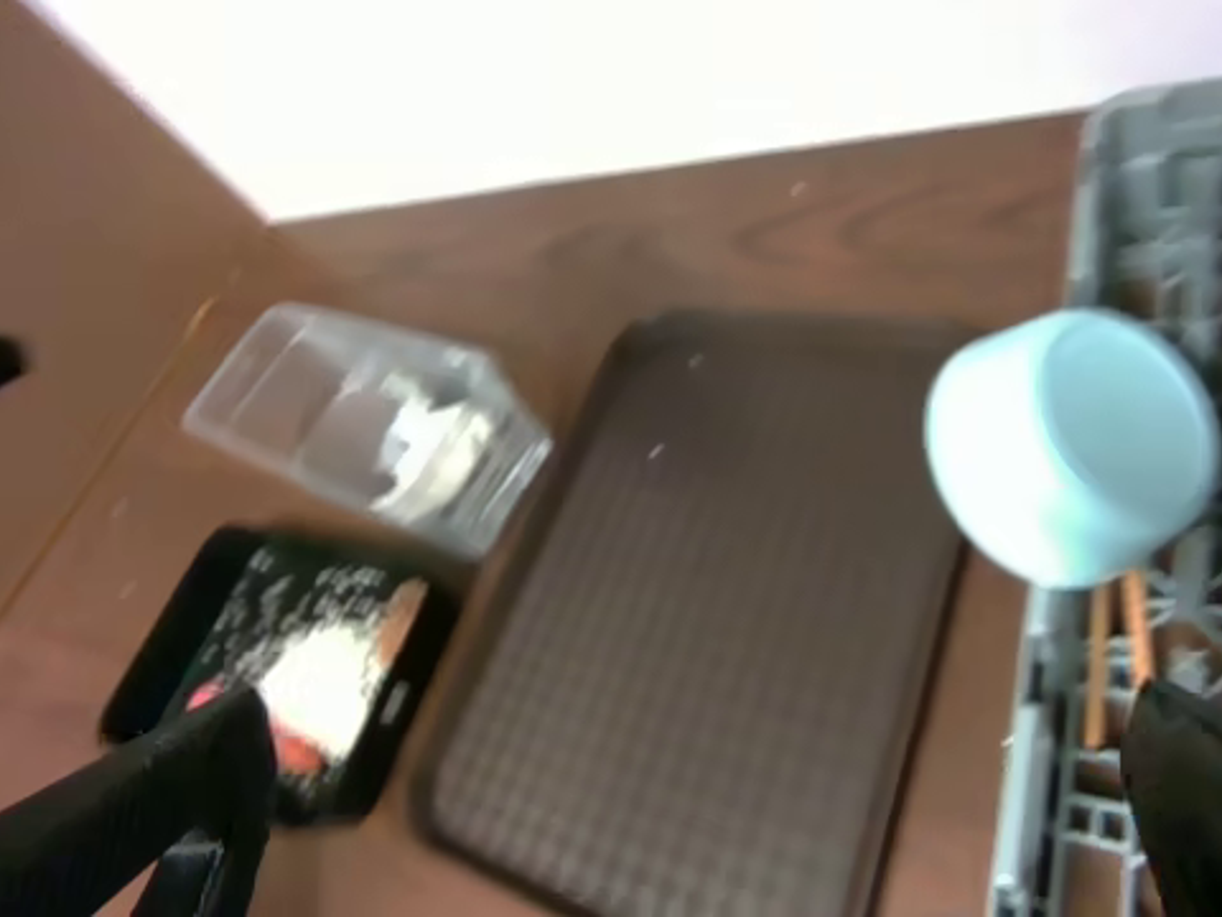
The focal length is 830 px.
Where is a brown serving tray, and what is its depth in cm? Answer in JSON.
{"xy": [658, 778], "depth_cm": 46.8}
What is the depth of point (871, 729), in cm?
43.5
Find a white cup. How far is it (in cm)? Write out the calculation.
Location: (1073, 419)
Edge pixels: (943, 496), (1209, 399)
Size in pixels = √((1209 − 943)² + (496 − 399)²) = 283 px
Real size ≈ 11.5 cm
Depth = focal length × real size / size in pixels = 830 × 11.5 / 283 = 33.7 cm
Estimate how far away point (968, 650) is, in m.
0.437
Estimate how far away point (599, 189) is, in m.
0.796
